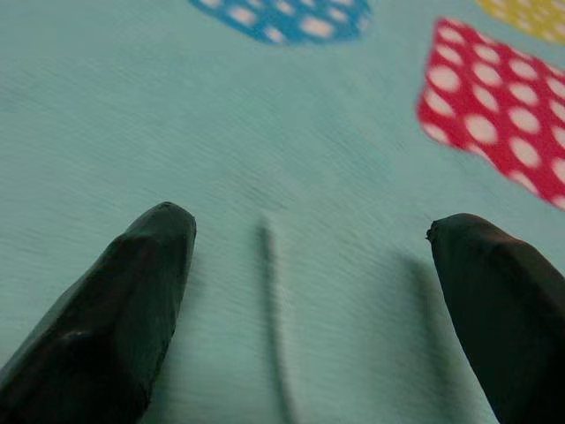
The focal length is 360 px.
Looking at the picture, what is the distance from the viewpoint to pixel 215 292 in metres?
0.10

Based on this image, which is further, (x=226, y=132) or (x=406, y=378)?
(x=226, y=132)

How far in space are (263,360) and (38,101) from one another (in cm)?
11.5

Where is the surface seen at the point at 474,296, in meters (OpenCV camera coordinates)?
(0.042, 0.019, 0.078)

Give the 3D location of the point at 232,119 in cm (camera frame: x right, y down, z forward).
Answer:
(-1.9, -3.5, 14.1)

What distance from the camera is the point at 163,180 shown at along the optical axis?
0.12 meters

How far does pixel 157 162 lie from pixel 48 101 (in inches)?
1.74

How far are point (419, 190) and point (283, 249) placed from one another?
0.07 meters

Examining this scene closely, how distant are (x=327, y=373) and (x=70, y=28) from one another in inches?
6.31

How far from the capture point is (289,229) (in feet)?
0.39

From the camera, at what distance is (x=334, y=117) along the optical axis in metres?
0.16

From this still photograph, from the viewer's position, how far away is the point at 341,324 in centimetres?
10.6

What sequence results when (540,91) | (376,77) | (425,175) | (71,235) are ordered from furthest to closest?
(540,91) > (376,77) > (425,175) > (71,235)

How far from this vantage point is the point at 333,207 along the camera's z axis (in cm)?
12.9

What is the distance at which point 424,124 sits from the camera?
0.17 meters

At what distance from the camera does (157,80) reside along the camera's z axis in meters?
0.14
